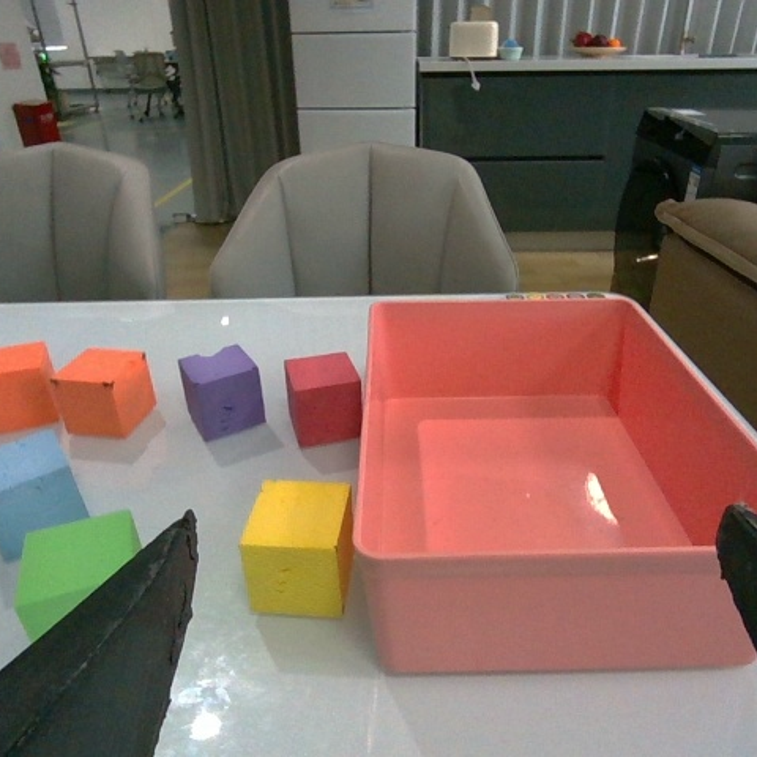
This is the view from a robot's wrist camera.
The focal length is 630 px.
Is the gripper more to the left than the blue block seen at (x=26, y=489) is? (yes/no) No.
find the forward offset of the blue block seen at (x=26, y=489) from the fingertips along the gripper's axis 26.3 centimetres.
